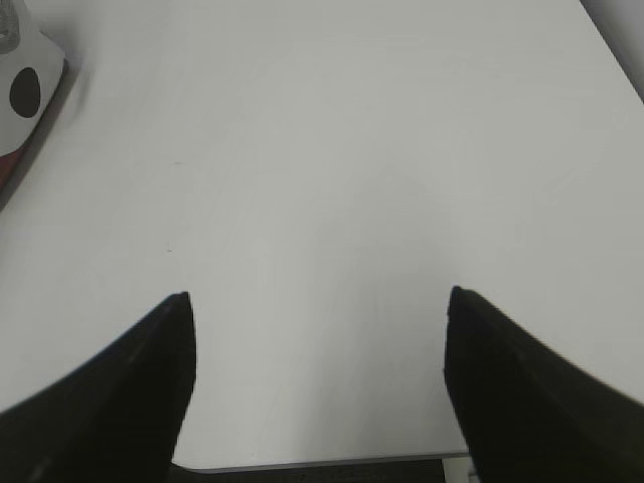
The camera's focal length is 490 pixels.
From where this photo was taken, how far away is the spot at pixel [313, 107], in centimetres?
41.4

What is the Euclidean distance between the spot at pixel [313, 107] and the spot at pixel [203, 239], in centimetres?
14.8

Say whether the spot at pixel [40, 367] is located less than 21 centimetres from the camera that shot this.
No.

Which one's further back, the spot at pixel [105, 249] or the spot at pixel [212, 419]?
spot at pixel [105, 249]

